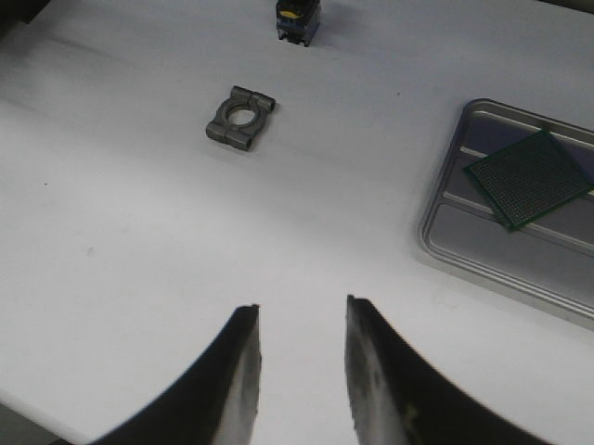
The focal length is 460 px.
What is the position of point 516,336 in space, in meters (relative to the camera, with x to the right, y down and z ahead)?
(0.146, 0.081, 0.302)

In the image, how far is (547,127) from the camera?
0.365 meters

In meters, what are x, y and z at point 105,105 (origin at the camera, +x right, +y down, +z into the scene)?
(-0.164, -0.093, 0.400)

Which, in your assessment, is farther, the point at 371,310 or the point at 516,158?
the point at 516,158

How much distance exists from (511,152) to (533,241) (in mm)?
74

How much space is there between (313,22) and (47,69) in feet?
0.804

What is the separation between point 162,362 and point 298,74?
10.21 inches

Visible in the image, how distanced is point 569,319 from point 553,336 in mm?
16

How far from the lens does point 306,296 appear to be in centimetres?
31.9

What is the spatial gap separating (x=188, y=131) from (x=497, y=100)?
0.259 metres

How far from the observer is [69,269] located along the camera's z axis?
1.100 feet

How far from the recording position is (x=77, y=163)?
1.231ft

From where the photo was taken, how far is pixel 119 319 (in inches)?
12.51

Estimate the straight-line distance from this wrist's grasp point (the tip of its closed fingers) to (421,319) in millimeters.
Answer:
214

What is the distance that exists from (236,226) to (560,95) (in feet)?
0.945

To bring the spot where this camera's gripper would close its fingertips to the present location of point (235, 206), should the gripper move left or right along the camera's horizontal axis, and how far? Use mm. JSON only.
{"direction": "left", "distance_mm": 48}

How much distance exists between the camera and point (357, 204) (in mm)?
348

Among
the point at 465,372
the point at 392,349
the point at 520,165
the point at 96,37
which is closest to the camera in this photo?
the point at 392,349

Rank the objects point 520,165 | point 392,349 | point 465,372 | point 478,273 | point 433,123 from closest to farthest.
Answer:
1. point 392,349
2. point 465,372
3. point 478,273
4. point 520,165
5. point 433,123

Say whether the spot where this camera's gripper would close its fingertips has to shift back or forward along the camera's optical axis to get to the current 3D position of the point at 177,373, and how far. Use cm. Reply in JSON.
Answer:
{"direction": "forward", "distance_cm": 18.4}

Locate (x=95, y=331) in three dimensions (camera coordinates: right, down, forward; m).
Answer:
(-0.136, 0.082, 0.315)

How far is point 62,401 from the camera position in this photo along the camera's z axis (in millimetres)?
296

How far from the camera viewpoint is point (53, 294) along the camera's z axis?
1.076 feet

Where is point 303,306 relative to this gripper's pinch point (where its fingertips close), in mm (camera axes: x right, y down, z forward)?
(4, 33, 199)

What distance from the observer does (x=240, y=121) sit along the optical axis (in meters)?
0.383

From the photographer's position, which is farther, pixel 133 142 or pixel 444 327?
pixel 133 142

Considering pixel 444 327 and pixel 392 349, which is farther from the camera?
pixel 444 327
